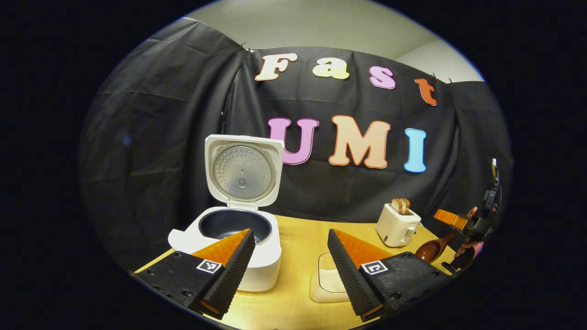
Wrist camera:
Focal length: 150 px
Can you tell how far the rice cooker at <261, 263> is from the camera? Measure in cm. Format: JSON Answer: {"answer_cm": 18.1}
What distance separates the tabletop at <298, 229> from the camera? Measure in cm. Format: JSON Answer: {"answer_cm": 60.7}
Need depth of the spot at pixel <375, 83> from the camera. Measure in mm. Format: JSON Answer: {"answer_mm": 627}
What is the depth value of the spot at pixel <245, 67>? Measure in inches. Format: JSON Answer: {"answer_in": 32.2}
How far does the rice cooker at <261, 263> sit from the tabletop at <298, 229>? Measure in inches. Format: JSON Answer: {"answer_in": 17.9}
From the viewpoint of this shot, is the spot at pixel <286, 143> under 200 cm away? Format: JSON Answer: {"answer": true}
